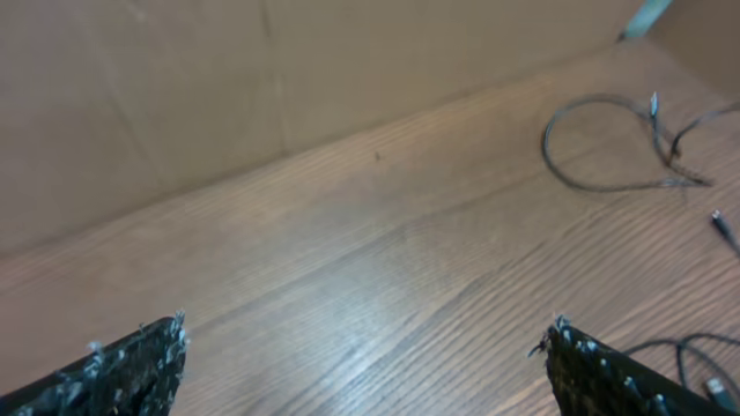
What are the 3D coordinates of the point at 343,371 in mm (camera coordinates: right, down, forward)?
(-27, 163, 376)

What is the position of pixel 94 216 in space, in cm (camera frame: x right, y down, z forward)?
(-31.3, 0.9, 42.0)

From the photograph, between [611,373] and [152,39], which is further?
[152,39]

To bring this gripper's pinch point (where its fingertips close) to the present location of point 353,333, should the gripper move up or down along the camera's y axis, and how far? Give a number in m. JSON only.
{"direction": "down", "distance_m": 0.098}

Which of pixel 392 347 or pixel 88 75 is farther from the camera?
pixel 392 347

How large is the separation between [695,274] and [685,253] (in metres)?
0.028

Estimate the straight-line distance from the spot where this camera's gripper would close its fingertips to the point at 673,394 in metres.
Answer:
0.061

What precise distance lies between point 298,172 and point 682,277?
50.7 centimetres

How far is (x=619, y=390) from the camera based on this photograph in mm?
70

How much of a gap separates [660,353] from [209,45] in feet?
1.865

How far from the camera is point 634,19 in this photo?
2.247 feet

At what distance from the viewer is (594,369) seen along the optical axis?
0.252ft

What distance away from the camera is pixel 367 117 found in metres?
0.524

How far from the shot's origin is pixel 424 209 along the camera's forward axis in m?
0.482

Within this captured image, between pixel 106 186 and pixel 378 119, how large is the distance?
0.342 metres

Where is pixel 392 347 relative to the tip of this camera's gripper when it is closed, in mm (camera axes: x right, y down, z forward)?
(23, 112, 297)

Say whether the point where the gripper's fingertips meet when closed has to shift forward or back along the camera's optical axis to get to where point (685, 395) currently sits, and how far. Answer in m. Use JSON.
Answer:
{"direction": "back", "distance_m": 0.034}

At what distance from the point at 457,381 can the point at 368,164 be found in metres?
0.283

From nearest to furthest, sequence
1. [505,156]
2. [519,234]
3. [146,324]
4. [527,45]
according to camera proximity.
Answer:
[146,324], [519,234], [505,156], [527,45]

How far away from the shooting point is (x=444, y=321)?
41.2 centimetres

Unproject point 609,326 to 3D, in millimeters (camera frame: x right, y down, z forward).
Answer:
(275, 136, 428)

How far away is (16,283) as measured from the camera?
0.386 metres

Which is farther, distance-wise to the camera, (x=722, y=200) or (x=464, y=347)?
(x=722, y=200)

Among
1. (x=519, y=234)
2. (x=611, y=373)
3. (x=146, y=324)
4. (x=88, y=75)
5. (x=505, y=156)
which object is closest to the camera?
(x=611, y=373)

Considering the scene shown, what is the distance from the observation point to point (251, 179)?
0.478 metres

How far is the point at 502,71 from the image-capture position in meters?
0.601

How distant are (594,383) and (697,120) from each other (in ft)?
2.523
